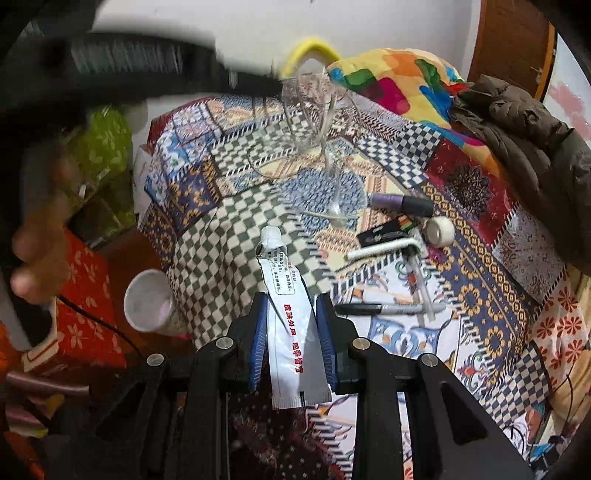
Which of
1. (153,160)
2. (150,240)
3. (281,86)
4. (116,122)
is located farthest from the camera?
(116,122)

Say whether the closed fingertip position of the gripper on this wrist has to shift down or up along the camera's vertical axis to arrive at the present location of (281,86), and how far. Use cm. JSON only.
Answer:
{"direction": "up", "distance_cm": 12.7}

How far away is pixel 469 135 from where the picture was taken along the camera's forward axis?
312mm

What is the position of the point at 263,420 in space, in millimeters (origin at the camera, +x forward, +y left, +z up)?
(211, 30, -211)

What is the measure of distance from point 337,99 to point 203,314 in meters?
0.665

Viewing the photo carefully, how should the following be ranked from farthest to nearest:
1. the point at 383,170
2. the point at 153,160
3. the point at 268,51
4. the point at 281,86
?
the point at 268,51, the point at 153,160, the point at 383,170, the point at 281,86

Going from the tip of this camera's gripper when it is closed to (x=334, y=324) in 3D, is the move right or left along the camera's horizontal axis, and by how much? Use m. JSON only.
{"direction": "right", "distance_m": 0.018}

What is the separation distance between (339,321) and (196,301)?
271 mm

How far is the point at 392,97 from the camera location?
47.2 cm

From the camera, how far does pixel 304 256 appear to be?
26.2 centimetres

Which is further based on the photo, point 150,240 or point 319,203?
point 150,240

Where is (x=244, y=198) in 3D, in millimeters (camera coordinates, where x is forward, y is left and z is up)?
(318, 63, 65)

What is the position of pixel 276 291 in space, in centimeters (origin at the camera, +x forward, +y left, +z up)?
(12.1, 0.7, -2.6)

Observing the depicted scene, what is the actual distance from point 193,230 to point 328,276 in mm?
206

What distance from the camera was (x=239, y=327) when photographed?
8.8cm

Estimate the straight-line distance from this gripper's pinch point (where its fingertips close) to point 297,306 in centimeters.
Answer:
1.5

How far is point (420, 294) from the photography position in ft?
0.734

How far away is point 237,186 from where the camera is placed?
33.4 cm

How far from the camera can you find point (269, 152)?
1.231ft

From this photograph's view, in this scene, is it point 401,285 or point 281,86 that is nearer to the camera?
point 281,86

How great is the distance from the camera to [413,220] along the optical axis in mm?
259

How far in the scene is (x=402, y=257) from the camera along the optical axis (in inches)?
9.86

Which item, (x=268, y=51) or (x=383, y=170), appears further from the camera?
(x=268, y=51)

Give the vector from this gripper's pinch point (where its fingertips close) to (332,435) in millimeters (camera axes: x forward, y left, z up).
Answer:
(28, -41, -146)

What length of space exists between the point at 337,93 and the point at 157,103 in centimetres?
89.2

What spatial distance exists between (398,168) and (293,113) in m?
0.235
